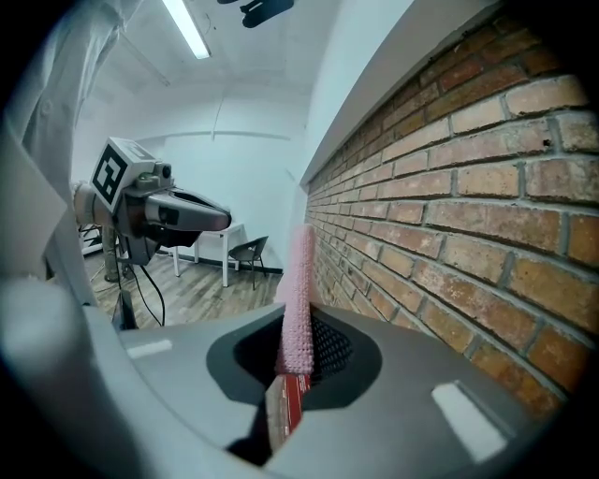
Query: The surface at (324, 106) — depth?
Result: 0.65 m.
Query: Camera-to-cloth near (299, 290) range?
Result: 0.09 m.
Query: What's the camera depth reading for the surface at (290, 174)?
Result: 1.99 m.
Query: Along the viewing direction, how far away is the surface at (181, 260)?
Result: 2.08 m.
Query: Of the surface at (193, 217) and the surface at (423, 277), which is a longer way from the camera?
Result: The surface at (423, 277).
